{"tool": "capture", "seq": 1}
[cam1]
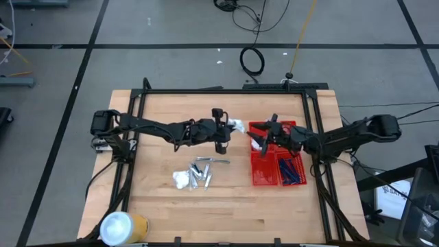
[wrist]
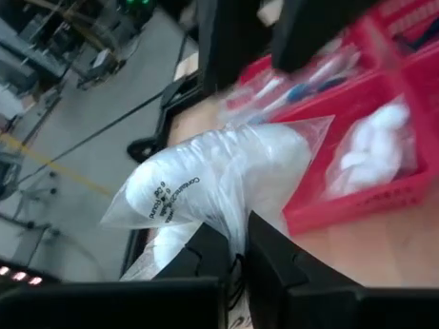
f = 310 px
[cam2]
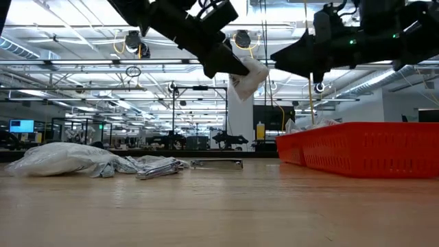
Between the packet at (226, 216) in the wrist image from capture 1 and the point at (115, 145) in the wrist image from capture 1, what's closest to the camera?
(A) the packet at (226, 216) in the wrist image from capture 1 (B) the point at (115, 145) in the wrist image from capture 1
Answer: A
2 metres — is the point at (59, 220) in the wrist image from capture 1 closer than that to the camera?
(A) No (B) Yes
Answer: A
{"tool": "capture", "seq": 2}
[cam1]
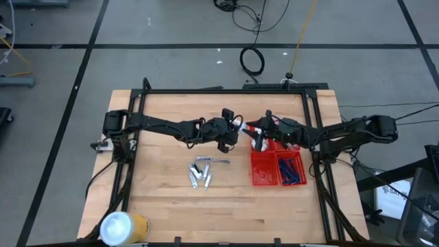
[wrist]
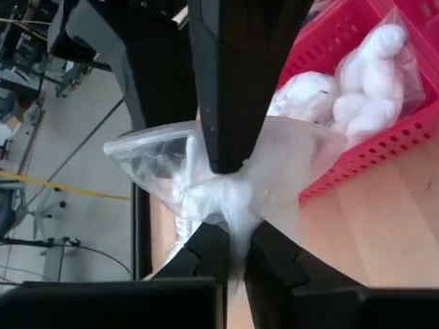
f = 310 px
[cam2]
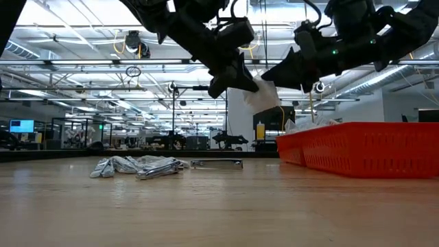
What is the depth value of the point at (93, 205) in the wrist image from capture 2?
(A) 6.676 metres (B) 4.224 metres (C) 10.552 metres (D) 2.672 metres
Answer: D
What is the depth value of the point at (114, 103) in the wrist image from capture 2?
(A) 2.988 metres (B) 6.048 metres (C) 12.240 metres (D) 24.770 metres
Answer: A
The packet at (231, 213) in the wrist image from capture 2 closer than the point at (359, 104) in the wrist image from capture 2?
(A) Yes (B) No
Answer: A
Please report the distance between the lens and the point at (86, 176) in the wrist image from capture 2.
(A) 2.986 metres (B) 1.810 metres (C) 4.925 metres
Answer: A
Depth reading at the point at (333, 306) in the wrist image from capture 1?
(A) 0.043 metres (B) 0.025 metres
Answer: A
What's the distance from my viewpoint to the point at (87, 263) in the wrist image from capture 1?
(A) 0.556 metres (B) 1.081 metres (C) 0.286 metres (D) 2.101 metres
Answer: D
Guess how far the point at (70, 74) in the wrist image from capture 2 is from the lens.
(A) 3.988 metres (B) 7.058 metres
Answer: A
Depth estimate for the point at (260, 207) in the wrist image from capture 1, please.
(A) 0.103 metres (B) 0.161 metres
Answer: A
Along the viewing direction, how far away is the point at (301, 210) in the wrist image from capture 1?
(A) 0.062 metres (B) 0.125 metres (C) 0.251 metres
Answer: C
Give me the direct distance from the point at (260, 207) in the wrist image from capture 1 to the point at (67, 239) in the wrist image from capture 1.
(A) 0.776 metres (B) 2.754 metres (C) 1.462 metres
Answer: B
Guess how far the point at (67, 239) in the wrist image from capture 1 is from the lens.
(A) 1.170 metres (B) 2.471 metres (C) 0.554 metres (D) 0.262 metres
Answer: B
